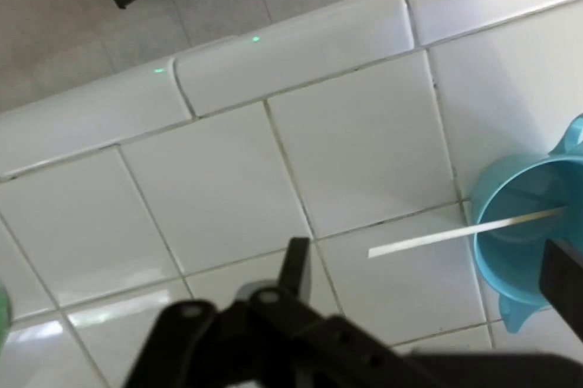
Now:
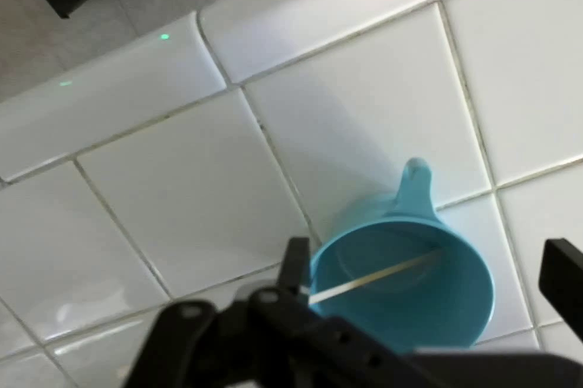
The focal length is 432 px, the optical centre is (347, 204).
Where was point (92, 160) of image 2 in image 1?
[281, 103]
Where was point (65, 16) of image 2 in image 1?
[122, 7]
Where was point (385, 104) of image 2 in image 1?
[543, 75]
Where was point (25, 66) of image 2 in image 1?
[70, 52]
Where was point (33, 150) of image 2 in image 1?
[232, 89]
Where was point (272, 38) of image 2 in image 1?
[463, 10]
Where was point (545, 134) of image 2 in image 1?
out of view
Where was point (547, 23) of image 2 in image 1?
out of view
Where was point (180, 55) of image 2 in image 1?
[383, 17]
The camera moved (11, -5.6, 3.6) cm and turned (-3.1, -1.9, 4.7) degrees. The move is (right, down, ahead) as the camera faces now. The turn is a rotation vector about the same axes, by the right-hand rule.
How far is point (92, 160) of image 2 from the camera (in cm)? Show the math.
In image 1: (281, 103)
Lens distortion: small
Without the rotation = (281, 103) rotated by (3.1, 1.9, -4.7) degrees = (286, 84)
Parallax in x = 286 − 92 = 194 px
Pixels from centre = 286 − 347 = -61 px
Depth = (focal length × move right − pixels from centre × move ahead) ÷ parallax = (432 × 11 − (-61) × 3.6) ÷ 194 = (4752 − (-219.6)) ÷ 194 = 4971.6 ÷ 194 = 25.6 cm
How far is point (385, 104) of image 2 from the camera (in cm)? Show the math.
In image 1: (543, 75)
Lens distortion: small
Without the rotation = (543, 75) rotated by (3.1, 1.9, -4.7) degrees = (552, 30)
Parallax in x = 552 − 385 = 167 px
Pixels from centre = 552 − 347 = 205 px
Depth = (focal length × move right − pixels from centre × move ahead) ÷ parallax = (432 × 11 − 205 × 3.6) ÷ 167 = (4752 − 738) ÷ 167 = 4014 ÷ 167 = 24.0 cm
